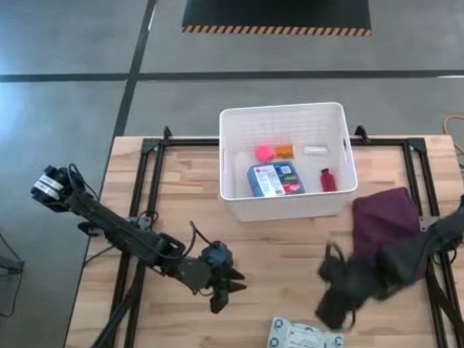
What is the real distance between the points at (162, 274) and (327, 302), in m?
0.351
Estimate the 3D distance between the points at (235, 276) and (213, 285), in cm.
7.9
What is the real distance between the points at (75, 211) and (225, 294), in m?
0.358
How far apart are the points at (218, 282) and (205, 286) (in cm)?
3.2
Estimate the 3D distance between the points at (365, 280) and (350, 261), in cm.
16.9
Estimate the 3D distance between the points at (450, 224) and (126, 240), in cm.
64.1
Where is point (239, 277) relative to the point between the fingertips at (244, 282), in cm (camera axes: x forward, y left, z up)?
0.0, 1.4, 1.4
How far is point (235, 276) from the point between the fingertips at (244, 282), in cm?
3.0
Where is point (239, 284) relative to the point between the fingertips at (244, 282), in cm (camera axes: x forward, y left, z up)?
-3.1, 1.0, 0.3
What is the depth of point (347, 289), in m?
0.582
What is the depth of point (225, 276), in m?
0.863
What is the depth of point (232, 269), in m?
0.857
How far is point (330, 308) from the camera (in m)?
0.678
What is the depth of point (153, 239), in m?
0.722
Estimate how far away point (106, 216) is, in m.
0.687
